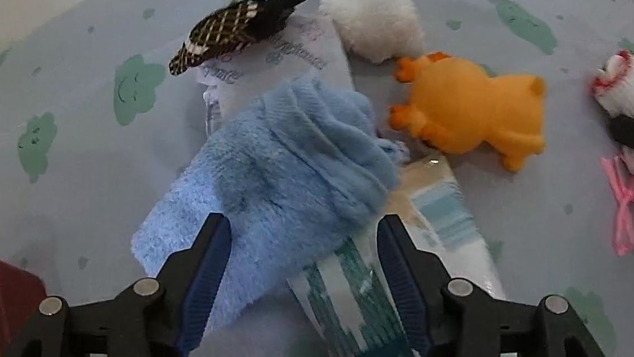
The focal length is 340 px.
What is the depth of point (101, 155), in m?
0.198
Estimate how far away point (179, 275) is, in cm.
8.0
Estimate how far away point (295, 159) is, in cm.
12.7
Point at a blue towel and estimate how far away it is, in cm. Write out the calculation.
Location: (276, 184)
Endpoints: (215, 132), (314, 261)
Size in pixels = sqrt((314 - 215)**2 + (261 - 132)**2) = 163 px
Physical size ~ 6.4 cm
Depth = focal length * physical size / size in pixels = 340 * 6.4 / 163 = 13.3 cm
